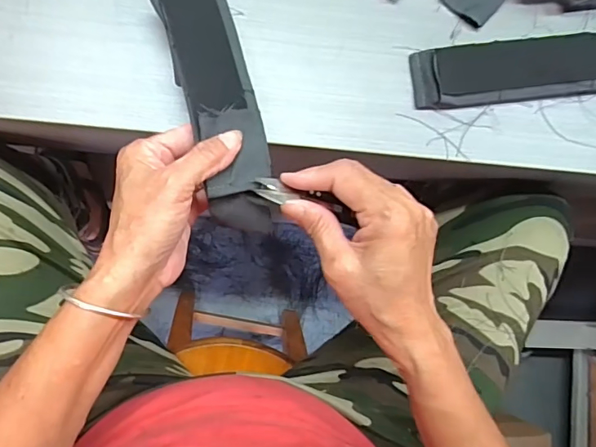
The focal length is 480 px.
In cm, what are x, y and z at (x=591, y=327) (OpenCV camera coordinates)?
(62.3, 22.4, 105.3)

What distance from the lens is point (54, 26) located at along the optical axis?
0.376 m

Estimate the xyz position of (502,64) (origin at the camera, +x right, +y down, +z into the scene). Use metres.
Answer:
(0.164, -0.127, 0.412)

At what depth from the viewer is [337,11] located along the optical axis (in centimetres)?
41.5

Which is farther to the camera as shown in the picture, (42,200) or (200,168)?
(42,200)

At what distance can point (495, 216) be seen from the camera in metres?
0.488

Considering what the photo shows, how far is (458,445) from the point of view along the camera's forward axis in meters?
0.295

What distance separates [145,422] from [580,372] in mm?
1065

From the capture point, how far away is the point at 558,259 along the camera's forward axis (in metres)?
0.459

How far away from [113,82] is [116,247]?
0.171 meters

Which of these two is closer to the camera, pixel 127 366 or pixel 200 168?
pixel 200 168

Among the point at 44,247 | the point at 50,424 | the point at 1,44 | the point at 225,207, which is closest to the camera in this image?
the point at 50,424

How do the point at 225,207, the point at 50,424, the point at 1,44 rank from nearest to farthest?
the point at 50,424 < the point at 225,207 < the point at 1,44

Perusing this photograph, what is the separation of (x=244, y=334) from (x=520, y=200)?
2.399 feet

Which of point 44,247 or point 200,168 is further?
point 44,247

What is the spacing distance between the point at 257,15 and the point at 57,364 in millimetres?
306

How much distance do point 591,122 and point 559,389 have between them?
0.899 m

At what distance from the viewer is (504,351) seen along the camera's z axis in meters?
0.444

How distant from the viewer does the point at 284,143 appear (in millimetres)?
397

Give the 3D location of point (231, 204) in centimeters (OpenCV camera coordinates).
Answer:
(-4.6, -1.2, 32.6)

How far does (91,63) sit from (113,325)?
21.9cm

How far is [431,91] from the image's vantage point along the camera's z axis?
408mm

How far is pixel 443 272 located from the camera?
1.543 ft
